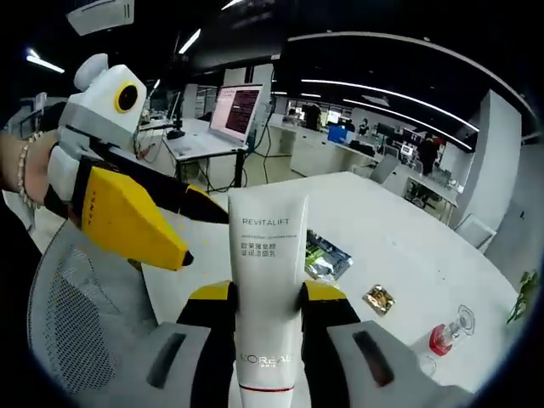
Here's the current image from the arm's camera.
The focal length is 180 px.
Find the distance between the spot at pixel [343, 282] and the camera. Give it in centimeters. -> 32.1 cm
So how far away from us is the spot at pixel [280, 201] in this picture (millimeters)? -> 131 mm
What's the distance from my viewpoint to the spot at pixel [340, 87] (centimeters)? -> 449.3 cm
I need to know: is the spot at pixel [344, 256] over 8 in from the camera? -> yes
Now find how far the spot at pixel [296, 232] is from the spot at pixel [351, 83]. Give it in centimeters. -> 561.8 cm
